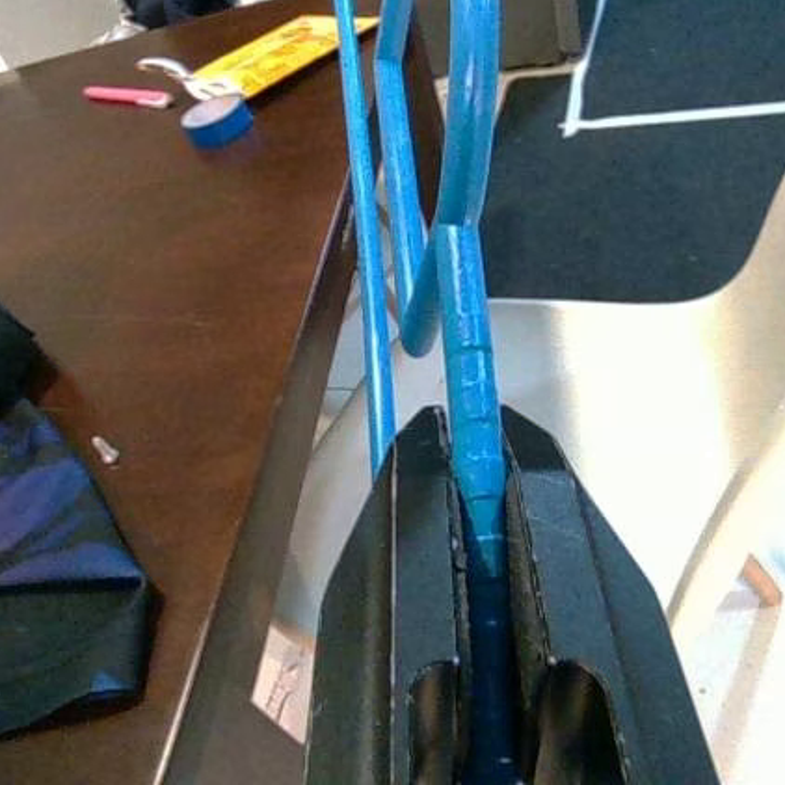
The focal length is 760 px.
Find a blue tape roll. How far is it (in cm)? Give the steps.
Position in the image: (218, 119)
Edge pixels: (188, 134), (247, 105)
Size in pixels = √((247 - 188)² + (134 - 105)²) = 66 px
Physical size ≈ 5.0 cm
Distance from the camera = focal length · physical size / size in pixels = 760 · 5.0 / 66 = 57.6 cm
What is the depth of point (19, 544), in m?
0.297
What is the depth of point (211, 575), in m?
0.279
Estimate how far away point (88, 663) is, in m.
0.253
